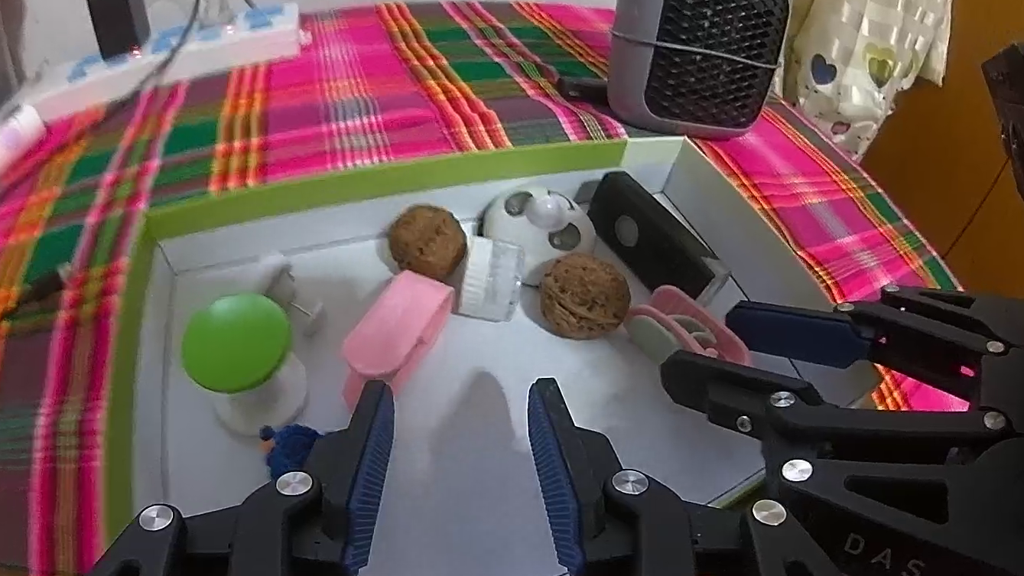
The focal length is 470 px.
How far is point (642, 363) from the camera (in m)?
0.158
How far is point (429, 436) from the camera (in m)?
0.137
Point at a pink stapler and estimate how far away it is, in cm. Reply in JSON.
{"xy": [670, 324], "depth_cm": 14.9}
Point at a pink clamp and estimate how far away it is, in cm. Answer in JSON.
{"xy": [385, 348], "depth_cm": 12.8}
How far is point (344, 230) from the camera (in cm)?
17.7
